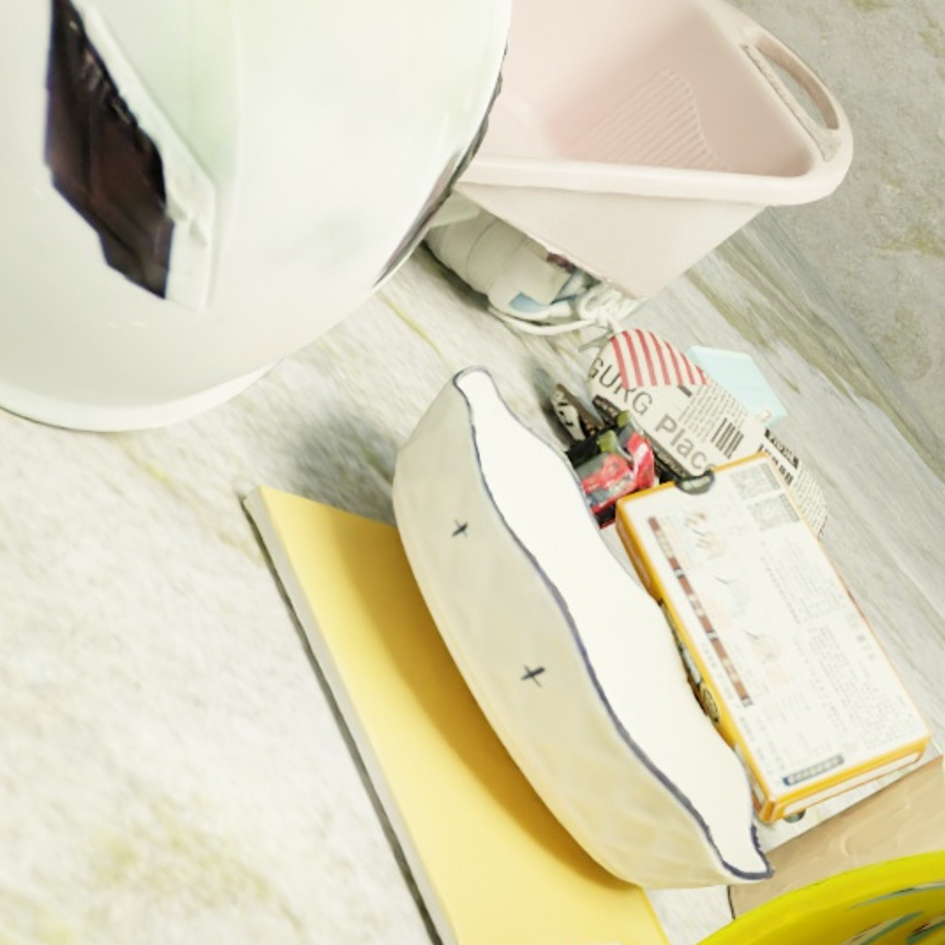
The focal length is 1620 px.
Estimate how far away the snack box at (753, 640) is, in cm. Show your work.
Edge pixels: (711, 471), (868, 785)
Real size ≈ 14.8 cm
Apparent size = √((868 − 711)² + (785 − 471)²) = 351 px
Distance from the camera = focal length × real size ÷ apparent size = 1620 × 14.8 ÷ 351 = 68.3 cm
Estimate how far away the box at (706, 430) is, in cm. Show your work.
Edge pixels: (551, 397), (828, 508)
Real size ≈ 16.0 cm
Apparent size = √((828 − 551)² + (508 − 397)²) = 298 px
Distance from the camera = focal length × real size ÷ apparent size = 1620 × 16.0 ÷ 298 = 87.0 cm
